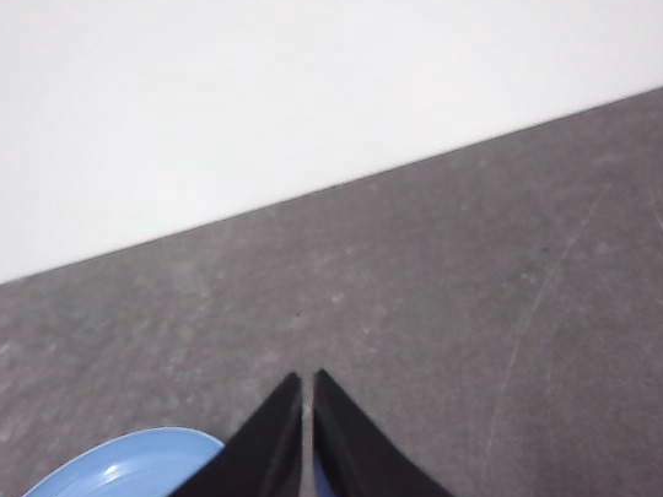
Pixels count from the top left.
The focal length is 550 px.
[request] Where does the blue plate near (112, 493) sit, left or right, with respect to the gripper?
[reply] Left
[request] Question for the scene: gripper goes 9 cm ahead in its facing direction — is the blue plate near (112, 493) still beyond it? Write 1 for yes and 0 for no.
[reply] 1
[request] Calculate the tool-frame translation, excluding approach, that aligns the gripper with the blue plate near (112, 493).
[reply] 13.7 cm left, 22.8 cm down
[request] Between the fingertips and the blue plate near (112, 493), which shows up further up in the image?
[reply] The fingertips
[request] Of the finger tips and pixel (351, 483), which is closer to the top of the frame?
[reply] The finger tips
